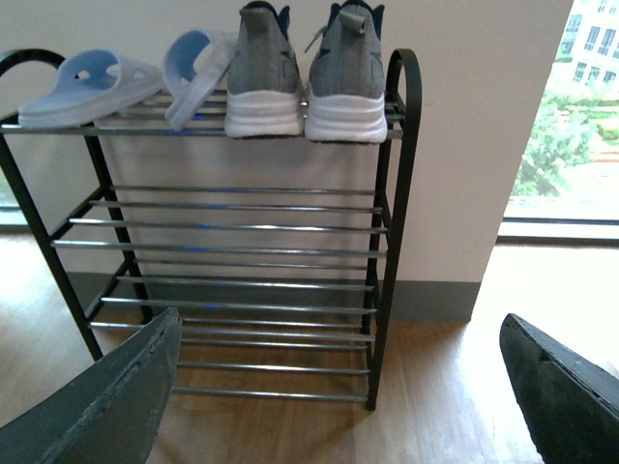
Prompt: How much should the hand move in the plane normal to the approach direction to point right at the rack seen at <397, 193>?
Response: The in-plane displacement from the gripper axis to the rack seen at <397, 193> amounts to 8.7 cm to the right and 10.2 cm down.

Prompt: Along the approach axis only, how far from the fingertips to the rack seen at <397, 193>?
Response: Close to 31.6 cm.

